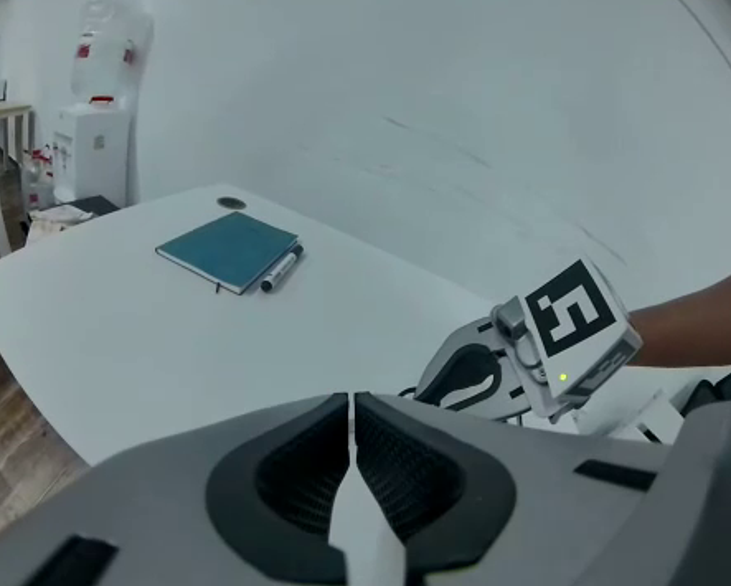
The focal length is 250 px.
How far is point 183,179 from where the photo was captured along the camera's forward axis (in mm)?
816

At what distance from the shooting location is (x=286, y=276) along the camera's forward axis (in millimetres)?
378

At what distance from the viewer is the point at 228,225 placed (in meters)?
0.408

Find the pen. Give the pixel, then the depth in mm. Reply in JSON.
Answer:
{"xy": [281, 271], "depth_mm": 360}

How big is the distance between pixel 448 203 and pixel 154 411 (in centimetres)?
80.8

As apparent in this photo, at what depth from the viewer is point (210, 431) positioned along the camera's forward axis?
64mm

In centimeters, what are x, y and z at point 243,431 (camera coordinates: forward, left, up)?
(6.7, 3.7, -4.4)

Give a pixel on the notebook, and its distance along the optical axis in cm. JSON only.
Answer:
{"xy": [225, 250], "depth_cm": 34.7}

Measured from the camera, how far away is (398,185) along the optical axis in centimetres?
72.7

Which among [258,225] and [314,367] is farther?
[258,225]

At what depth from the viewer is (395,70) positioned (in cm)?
56.1

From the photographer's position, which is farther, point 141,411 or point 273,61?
point 273,61

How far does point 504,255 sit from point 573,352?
28.90 inches

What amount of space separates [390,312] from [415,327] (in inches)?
1.88

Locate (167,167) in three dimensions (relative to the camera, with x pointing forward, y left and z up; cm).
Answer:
(80.2, 84.6, 52.7)

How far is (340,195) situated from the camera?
76.7cm

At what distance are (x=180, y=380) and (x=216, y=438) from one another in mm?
180

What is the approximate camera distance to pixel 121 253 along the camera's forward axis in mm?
252

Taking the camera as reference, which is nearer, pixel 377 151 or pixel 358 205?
pixel 377 151
